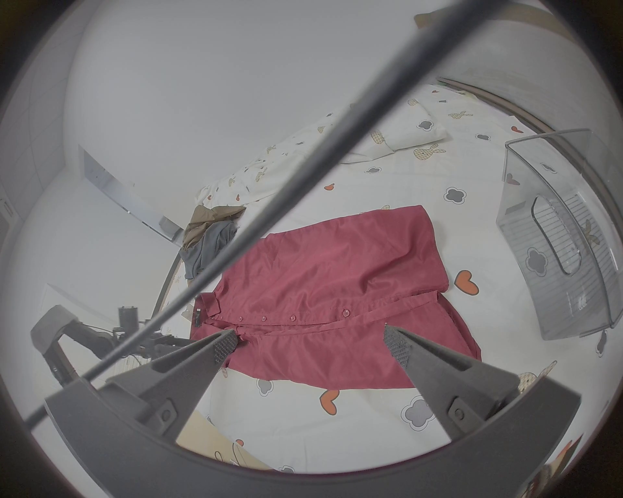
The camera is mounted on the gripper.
**Quick one: depth of the point at (386, 143), in centimeters?**
40.0 centimetres.

**Less than 60 centimetres from the camera: is that where the point at (445, 204) is? Answer yes or no.**
Yes.

**Of the two, the point at (274, 279) and the point at (372, 387), which is closest to the camera?**
The point at (372, 387).

**The point at (331, 237) or the point at (253, 171): which one is nearer the camera?**
The point at (331, 237).

**How far is the point at (433, 301) from me, looking through this camera, in centimeters?**
17.8 centimetres.

**how far is the point at (445, 204) from the point at (253, 171) in real life
Report lengths in centimeters.**
87.3 centimetres.

